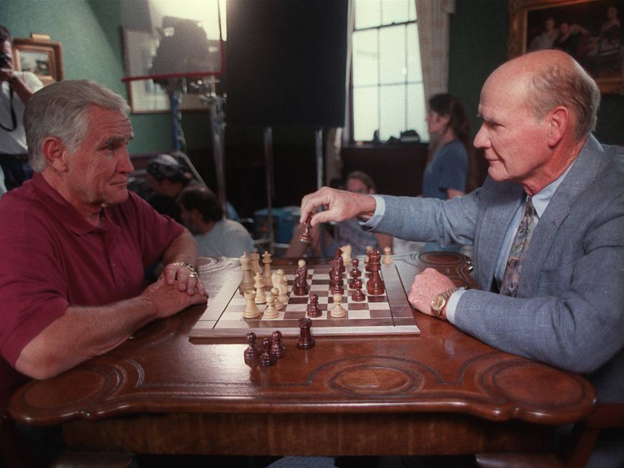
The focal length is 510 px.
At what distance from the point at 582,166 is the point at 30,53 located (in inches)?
173

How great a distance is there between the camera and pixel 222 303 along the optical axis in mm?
1754

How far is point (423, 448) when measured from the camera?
1240mm

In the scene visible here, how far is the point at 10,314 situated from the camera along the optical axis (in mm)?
1320

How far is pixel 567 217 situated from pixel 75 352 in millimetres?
1404

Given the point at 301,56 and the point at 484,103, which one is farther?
the point at 301,56

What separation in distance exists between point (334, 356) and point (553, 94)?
96cm

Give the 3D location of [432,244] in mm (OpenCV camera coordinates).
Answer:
(942, 78, 4014)

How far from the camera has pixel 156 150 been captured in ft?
21.2

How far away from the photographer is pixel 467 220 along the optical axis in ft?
6.80

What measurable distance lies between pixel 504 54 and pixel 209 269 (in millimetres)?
4780

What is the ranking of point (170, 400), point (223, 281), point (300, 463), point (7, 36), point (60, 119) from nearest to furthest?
point (170, 400) < point (60, 119) < point (223, 281) < point (300, 463) < point (7, 36)

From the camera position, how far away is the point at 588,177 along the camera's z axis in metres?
1.52

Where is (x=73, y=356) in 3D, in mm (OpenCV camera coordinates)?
(-628, 323, 1346)

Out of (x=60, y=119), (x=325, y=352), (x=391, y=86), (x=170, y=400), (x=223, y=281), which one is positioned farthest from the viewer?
(x=391, y=86)

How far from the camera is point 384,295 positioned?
178cm

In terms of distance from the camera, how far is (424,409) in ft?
3.72

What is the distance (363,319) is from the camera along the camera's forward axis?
5.14ft

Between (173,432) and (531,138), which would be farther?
(531,138)

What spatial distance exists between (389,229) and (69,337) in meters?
1.20

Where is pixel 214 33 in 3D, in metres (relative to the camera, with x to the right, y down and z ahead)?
(-0.67, -1.39, 3.56)

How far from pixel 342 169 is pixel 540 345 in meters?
5.98

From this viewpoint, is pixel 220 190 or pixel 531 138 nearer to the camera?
pixel 531 138
